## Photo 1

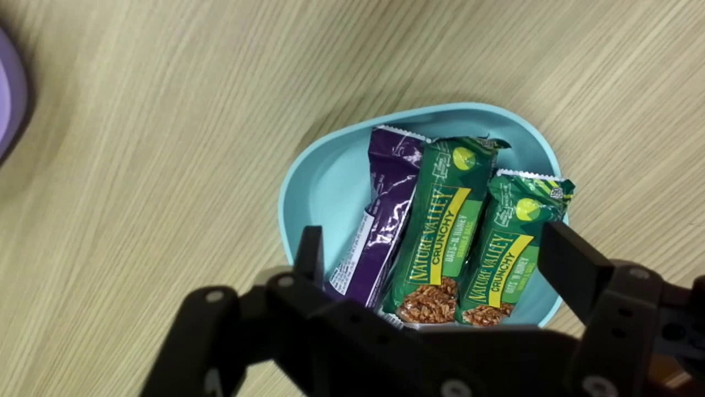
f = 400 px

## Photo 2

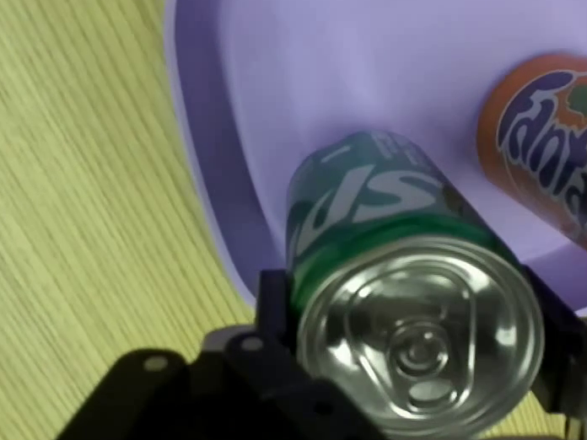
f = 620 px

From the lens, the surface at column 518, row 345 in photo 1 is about 3.5 inches away.
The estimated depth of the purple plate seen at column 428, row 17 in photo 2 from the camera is 8.9 inches.
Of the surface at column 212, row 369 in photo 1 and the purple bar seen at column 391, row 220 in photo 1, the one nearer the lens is the surface at column 212, row 369 in photo 1.
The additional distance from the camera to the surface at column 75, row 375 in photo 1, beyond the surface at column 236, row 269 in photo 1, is 2.2 inches.
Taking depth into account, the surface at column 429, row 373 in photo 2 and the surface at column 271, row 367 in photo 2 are 2.0 inches apart.
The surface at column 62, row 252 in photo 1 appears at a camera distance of 13.1 inches.
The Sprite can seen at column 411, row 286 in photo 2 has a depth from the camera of 5.5 inches.
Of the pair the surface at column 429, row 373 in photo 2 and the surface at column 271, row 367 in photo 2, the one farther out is the surface at column 429, row 373 in photo 2.
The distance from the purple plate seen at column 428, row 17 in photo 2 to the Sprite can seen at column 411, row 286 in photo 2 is 4.9 inches.
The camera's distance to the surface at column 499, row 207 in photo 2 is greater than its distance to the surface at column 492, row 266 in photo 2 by 4.4 inches.
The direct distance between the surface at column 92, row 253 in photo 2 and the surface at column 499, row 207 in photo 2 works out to 6.6 inches.
